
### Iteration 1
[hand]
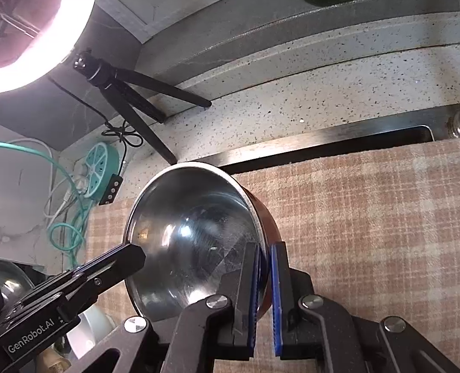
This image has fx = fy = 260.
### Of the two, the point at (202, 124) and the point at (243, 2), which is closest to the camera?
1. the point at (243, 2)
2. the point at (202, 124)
1

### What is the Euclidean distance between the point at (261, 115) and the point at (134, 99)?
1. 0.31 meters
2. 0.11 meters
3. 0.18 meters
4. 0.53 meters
3

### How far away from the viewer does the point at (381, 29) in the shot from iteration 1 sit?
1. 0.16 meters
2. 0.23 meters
2

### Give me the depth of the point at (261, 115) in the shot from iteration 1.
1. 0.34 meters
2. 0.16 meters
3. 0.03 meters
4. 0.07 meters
1


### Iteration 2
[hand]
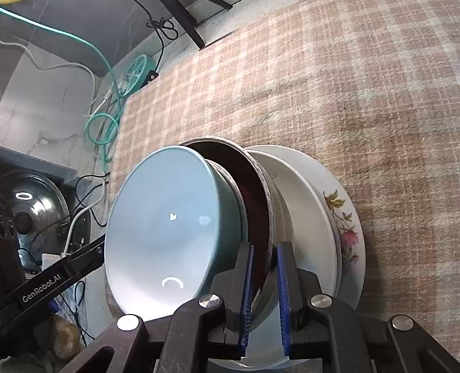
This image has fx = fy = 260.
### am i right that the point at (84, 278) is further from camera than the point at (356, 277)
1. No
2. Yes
2

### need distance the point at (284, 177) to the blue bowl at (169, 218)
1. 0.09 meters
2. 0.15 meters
1

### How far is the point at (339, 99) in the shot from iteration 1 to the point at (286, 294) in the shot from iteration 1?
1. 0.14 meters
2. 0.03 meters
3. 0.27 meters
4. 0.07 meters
3

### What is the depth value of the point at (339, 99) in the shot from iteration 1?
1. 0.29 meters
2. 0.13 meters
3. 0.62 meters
1

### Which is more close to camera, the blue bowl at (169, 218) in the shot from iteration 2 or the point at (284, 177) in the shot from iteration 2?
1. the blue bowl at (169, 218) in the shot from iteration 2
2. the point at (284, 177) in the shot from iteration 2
1

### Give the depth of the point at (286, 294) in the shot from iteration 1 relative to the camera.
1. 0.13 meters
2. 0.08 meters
2

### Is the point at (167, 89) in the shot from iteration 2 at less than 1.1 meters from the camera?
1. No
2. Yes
2

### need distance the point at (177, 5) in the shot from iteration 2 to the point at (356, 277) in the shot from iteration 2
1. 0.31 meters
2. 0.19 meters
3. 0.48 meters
3

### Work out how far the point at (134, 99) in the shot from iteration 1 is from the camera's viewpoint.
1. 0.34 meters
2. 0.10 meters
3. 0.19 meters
1

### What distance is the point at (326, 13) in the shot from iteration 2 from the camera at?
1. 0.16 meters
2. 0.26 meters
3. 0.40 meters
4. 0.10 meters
2

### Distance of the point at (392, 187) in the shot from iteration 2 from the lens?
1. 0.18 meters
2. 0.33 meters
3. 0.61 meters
1

